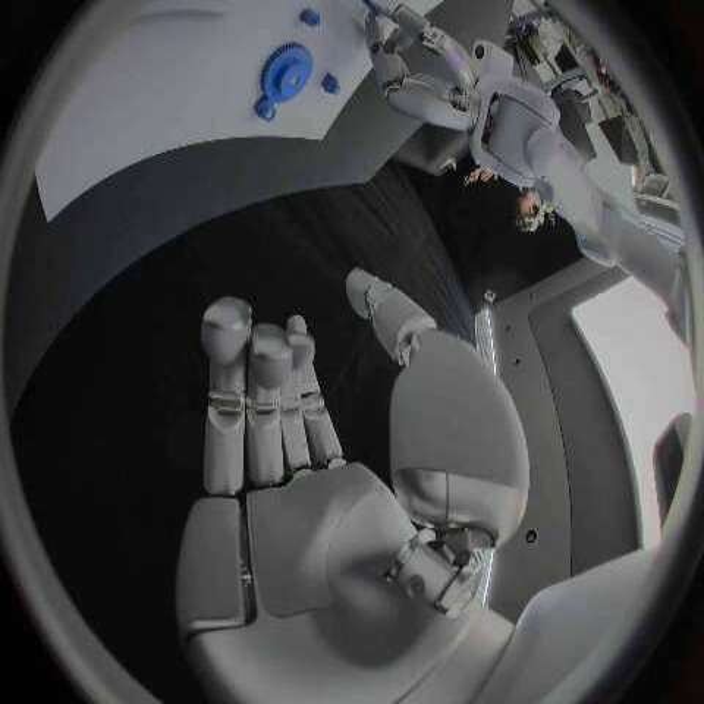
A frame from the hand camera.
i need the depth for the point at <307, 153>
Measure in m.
0.301
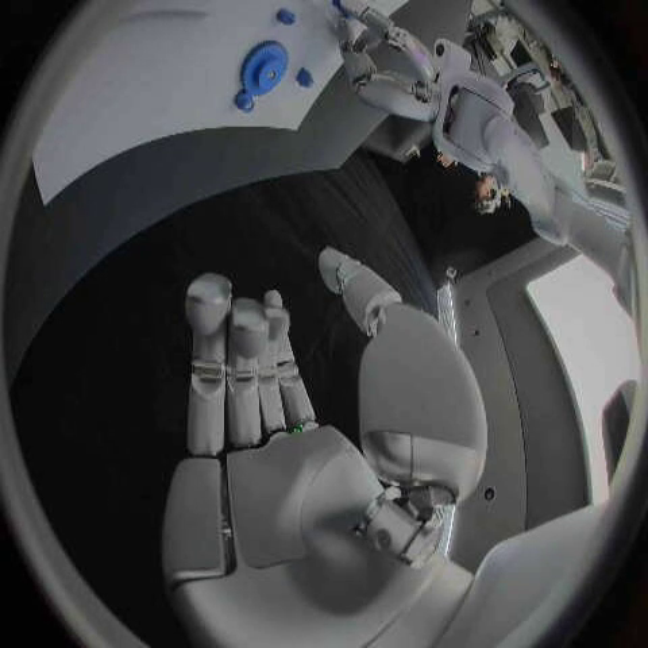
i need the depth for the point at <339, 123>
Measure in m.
0.371
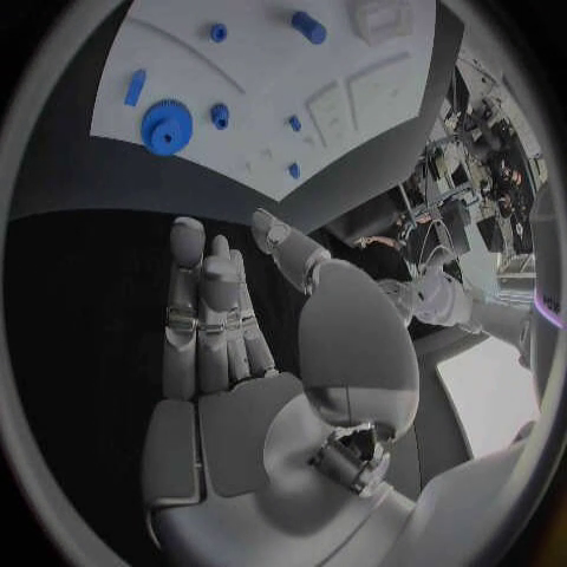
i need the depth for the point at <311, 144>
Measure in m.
0.246
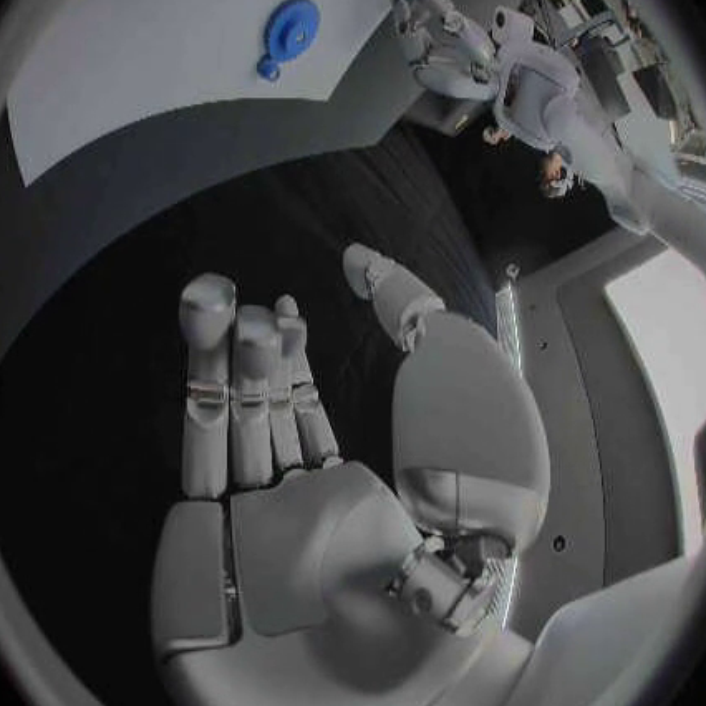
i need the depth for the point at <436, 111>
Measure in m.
0.997
